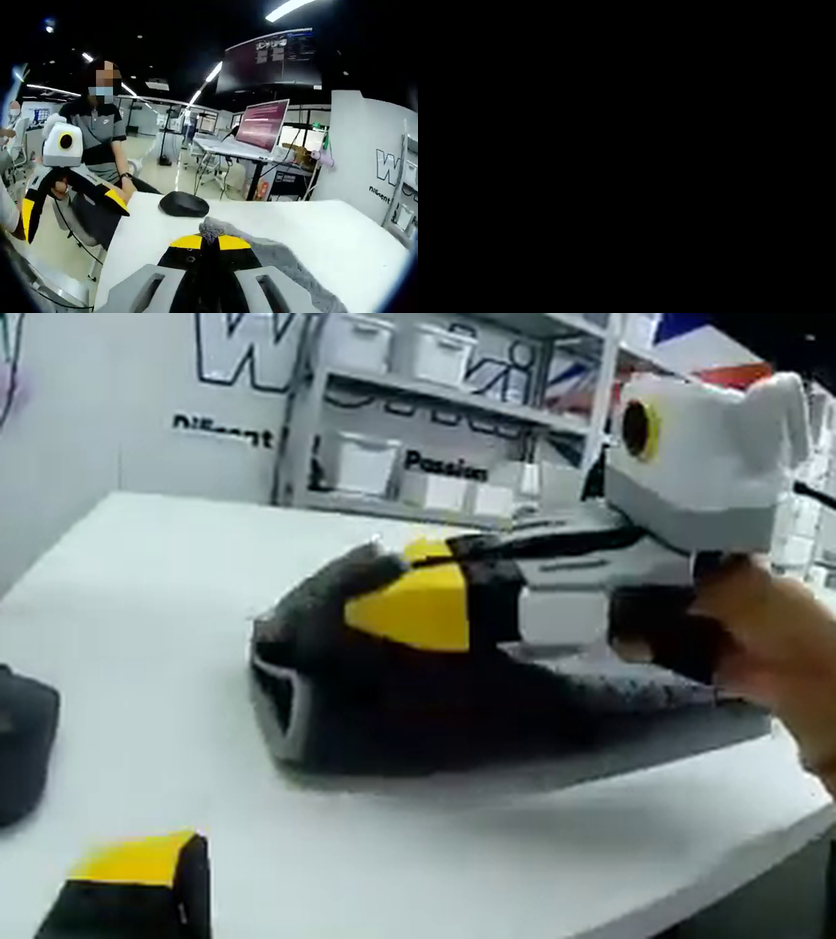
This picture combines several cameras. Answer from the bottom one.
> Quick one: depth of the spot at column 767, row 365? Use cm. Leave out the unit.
432.8
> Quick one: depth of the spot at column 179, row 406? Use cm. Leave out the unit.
245.0
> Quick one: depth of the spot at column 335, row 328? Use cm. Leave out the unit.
209.1
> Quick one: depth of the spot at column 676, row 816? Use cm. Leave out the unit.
23.5
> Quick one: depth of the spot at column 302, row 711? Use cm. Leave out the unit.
22.8
